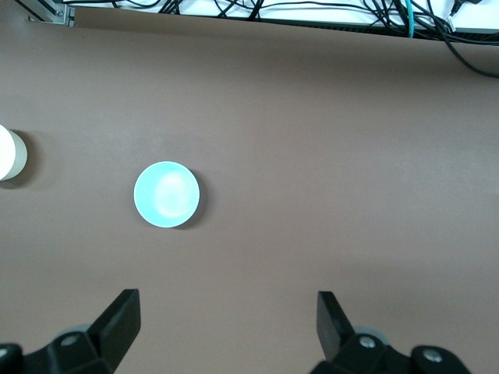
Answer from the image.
Width of the blue bowl near [166, 195] please. Give it in millimeters. Digits only.
121
What's the z-distance of the blue bowl near [166, 195] from the camera? Give it in millimeters. Digits only.
581
